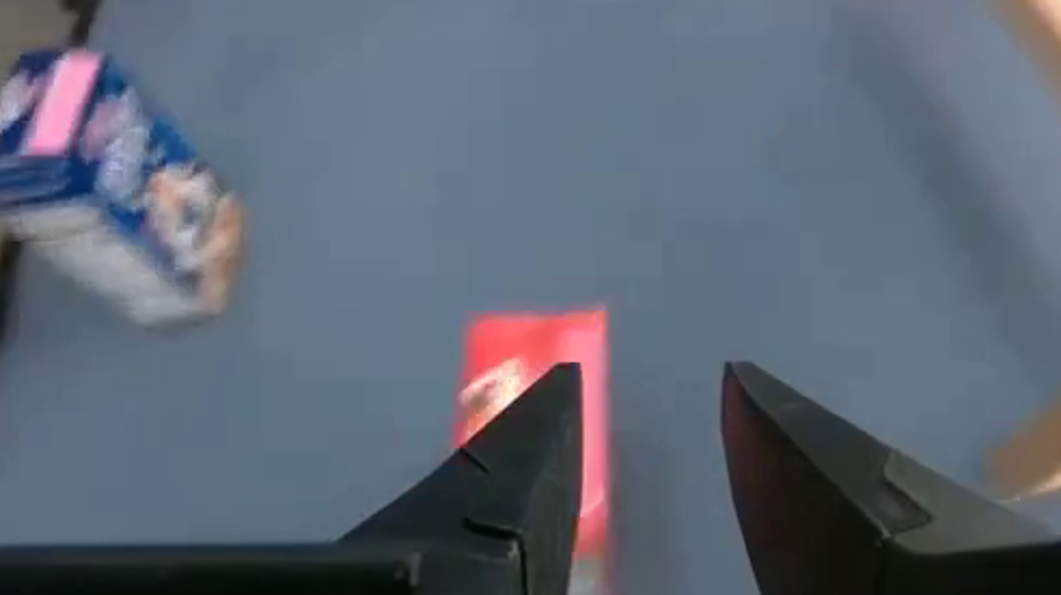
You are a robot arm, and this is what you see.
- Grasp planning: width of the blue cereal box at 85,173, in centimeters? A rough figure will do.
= 8
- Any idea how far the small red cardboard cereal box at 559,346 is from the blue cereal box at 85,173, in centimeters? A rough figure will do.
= 21
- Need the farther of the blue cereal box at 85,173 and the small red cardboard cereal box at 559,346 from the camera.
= blue cereal box
